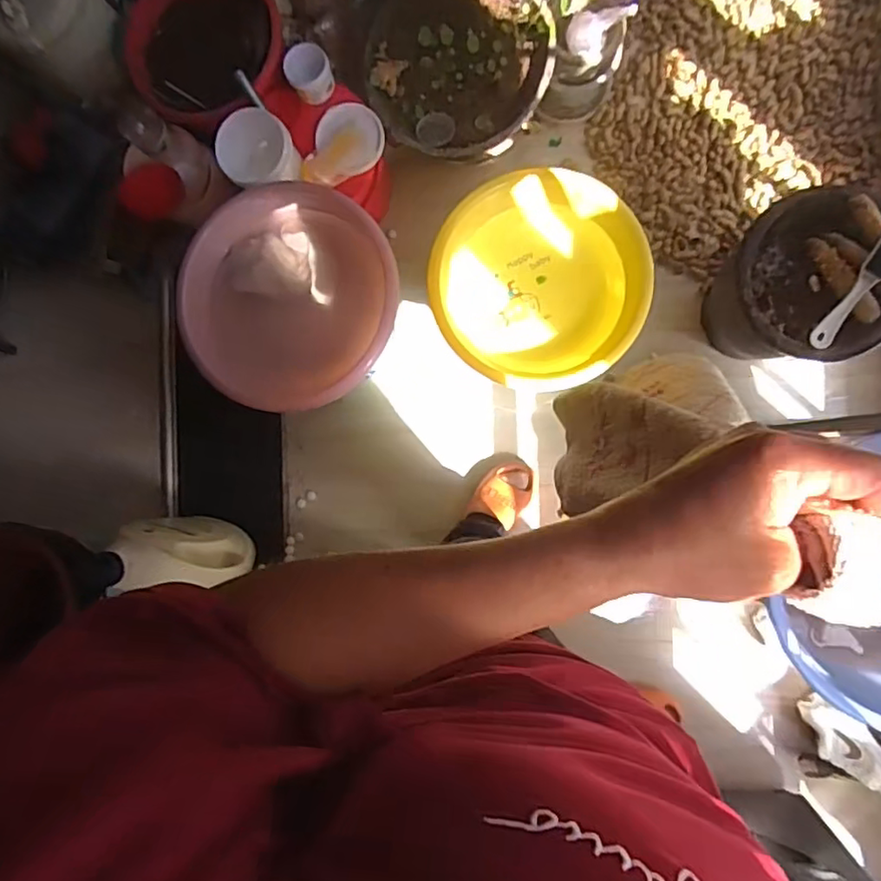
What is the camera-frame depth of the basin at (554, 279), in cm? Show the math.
Opposite edges: (426, 279), (653, 279)
Physical size across the view ≈ 38.0 cm
Size in the image = 653 − 426 = 227 px
Focal length ≈ 600 px
Depth = focal length × physical size ÷ size in the image = 600 × 38.0 ÷ 227 = 100.4 cm
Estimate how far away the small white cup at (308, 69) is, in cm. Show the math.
Opposite edges: (309, 42), (309, 104)
Physical size across the view ≈ 11.2 cm
Size in the image = 104 − 42 = 62 px
Depth = focal length × physical size ÷ size in the image = 600 × 11.2 ÷ 62 = 108.4 cm
